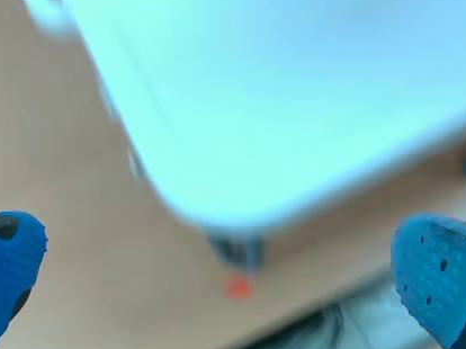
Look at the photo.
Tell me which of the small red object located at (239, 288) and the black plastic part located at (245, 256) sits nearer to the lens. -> The black plastic part.
